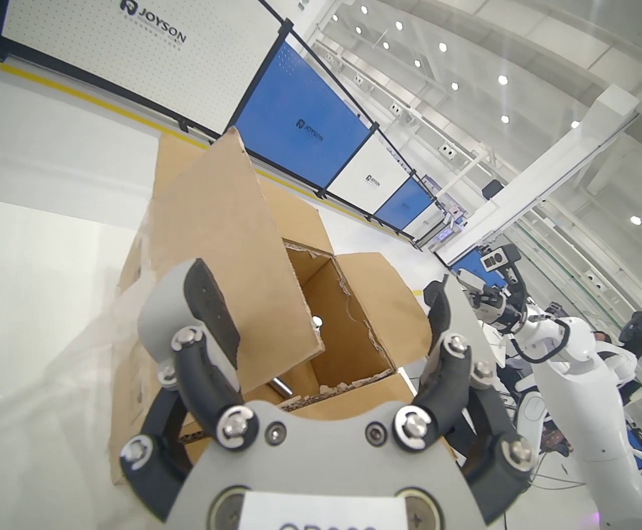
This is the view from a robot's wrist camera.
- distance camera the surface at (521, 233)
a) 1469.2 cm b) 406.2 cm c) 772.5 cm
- c
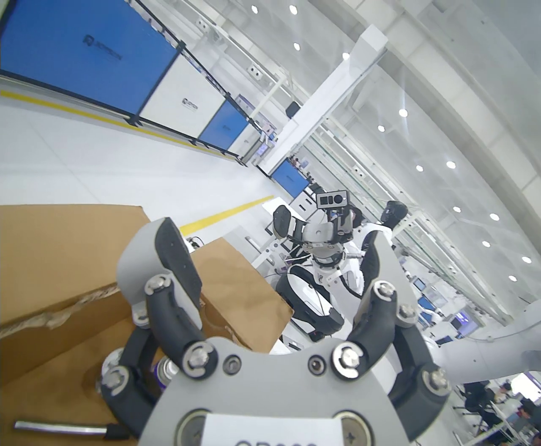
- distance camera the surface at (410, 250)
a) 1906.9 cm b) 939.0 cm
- b
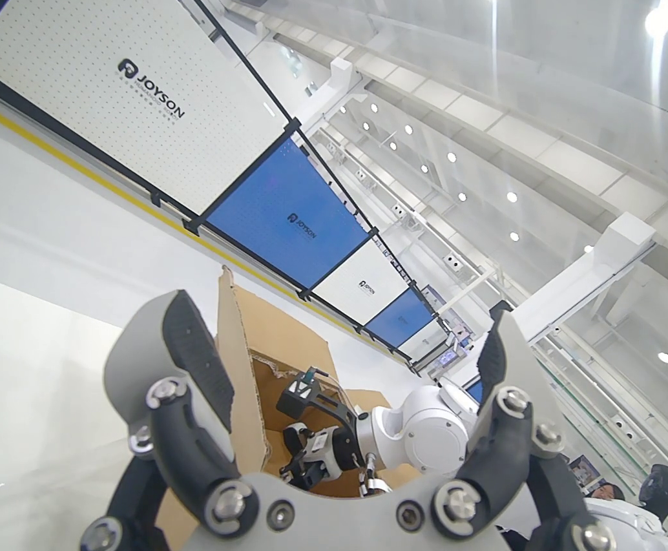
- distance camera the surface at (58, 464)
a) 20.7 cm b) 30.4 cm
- b
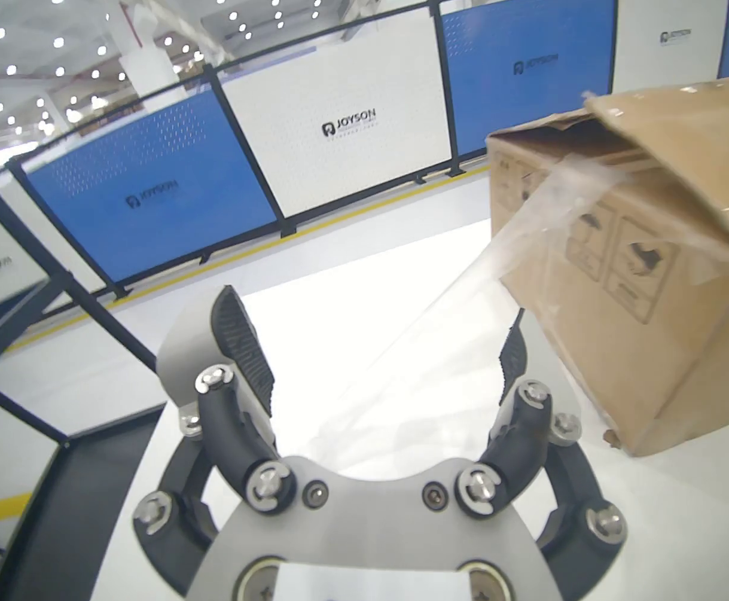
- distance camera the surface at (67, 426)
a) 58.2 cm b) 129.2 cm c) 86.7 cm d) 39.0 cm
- b
